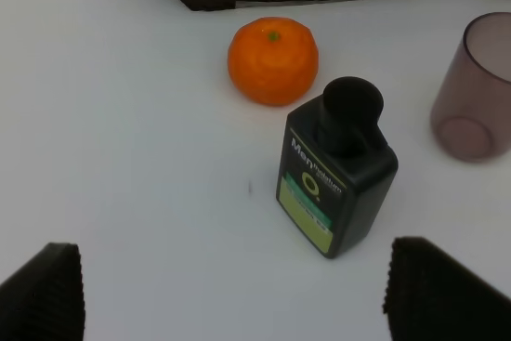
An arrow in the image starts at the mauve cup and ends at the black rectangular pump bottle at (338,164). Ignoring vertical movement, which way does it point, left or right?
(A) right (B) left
(B)
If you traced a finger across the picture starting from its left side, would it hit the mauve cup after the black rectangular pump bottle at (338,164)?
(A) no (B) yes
(B)
